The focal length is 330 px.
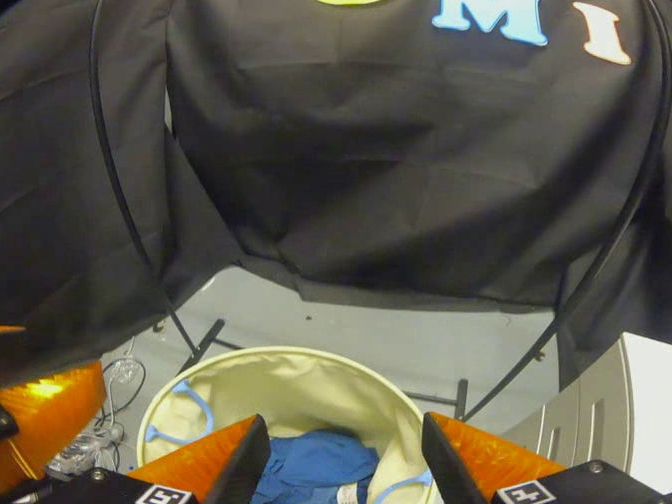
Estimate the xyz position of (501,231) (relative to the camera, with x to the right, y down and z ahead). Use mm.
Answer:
(508, -83, 888)

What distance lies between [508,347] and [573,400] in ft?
2.037

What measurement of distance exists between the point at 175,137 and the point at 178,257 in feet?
1.747

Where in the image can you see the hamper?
[293, 382]

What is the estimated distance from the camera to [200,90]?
2.752 feet

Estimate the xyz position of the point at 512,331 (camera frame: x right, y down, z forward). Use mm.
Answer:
(627, 309, 973)

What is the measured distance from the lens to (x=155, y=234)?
3.357ft

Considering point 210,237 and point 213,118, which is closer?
point 213,118

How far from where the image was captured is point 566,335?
0.960 m

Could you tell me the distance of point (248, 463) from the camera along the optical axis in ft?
0.325

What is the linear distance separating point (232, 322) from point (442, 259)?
2.454 feet

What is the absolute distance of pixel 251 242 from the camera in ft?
3.683

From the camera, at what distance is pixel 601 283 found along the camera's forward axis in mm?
818

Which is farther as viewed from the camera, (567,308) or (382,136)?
(382,136)

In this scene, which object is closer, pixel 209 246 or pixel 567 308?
pixel 567 308

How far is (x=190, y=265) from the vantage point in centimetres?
119.1

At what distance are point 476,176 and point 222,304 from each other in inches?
38.60

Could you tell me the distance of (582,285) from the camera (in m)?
0.342
